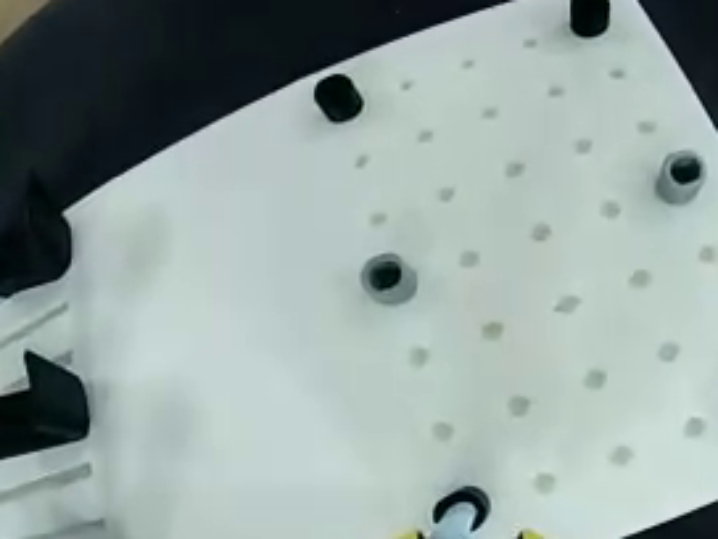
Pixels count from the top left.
the spot at (196, 484) depth (from camera)	15 cm.
deeper object, the spot at (394, 513) vs the spot at (339, 257)	The spot at (339, 257).
the spot at (457, 471)/the spot at (14, 424) closer to camera	The spot at (457, 471).
the spot at (700, 466) depth estimate	11 cm.
